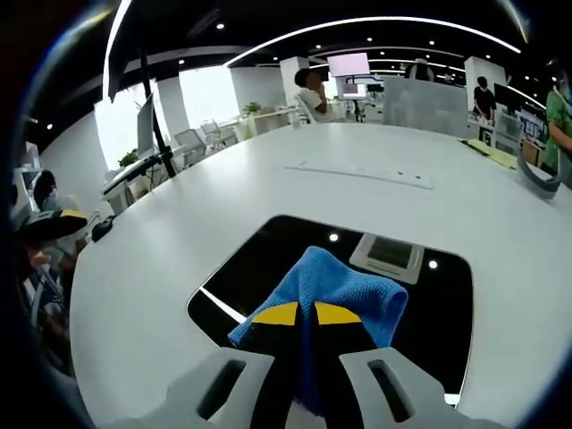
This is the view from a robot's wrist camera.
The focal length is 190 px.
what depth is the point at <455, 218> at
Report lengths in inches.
Somewhere near 6.9 inches.
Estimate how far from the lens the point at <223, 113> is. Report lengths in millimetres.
The point at <223, 113> sits about 4632 millimetres away.
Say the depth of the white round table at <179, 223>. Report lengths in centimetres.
The camera is 27.1 centimetres from the white round table at <179, 223>.
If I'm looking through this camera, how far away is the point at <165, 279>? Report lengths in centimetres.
About 17.4 centimetres.
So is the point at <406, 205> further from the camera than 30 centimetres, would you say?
No.
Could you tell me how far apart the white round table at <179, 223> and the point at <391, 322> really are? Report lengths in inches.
Estimated: 12.2 inches.
